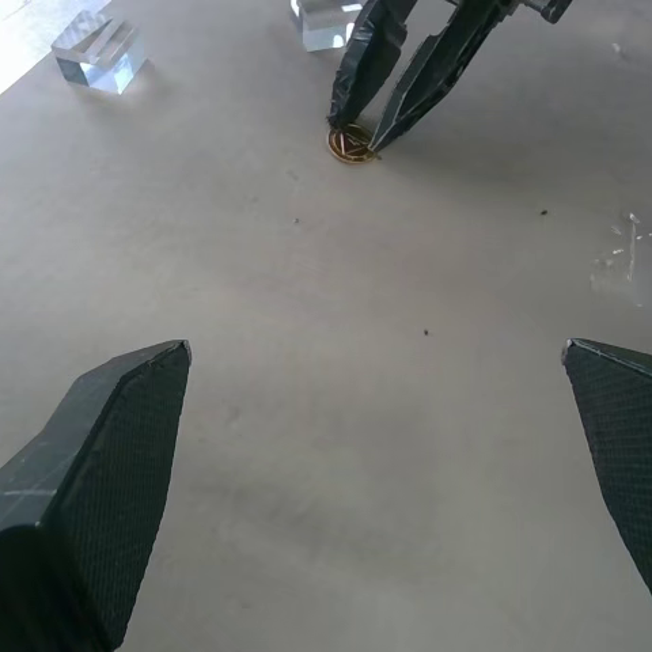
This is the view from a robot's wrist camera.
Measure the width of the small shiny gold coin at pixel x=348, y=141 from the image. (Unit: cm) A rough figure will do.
About 2 centimetres.

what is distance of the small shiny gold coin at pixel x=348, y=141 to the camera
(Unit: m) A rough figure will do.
Roughly 0.23 metres.

